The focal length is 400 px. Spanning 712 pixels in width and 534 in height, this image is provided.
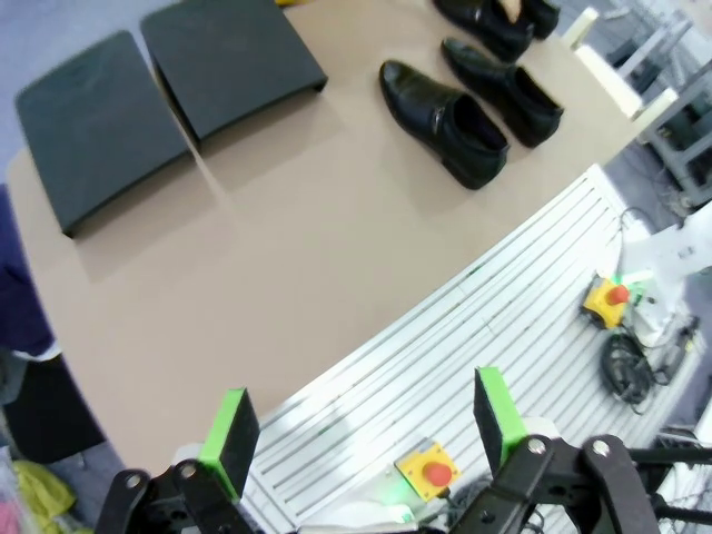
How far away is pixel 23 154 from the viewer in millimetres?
504

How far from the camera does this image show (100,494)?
3.693 feet

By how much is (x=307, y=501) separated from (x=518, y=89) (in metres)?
0.781

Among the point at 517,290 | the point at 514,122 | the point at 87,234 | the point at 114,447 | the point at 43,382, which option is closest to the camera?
the point at 114,447

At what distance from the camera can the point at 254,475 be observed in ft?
1.913

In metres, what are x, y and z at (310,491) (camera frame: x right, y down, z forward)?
(-0.075, 0.353, 0.588)

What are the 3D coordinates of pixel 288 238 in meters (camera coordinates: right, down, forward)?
(-0.094, -0.048, 0.548)

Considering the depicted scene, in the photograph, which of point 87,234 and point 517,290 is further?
point 517,290

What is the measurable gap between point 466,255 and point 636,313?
0.507 metres

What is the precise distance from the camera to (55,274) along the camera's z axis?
47.3 cm

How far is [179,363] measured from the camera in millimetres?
479

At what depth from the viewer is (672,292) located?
688 millimetres

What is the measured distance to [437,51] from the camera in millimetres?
695

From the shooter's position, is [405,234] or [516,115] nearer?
[405,234]

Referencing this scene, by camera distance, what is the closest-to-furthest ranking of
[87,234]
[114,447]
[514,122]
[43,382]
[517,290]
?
[114,447]
[87,234]
[514,122]
[517,290]
[43,382]

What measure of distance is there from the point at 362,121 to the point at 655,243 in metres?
0.652

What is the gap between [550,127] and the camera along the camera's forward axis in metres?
0.605

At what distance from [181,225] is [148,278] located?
8.8cm

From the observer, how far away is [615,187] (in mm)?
1847

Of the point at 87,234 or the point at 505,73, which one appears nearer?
the point at 87,234

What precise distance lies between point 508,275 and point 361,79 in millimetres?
455

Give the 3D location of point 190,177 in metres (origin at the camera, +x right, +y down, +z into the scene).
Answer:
(-0.243, -0.140, 0.547)

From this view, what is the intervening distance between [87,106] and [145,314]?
30.9cm
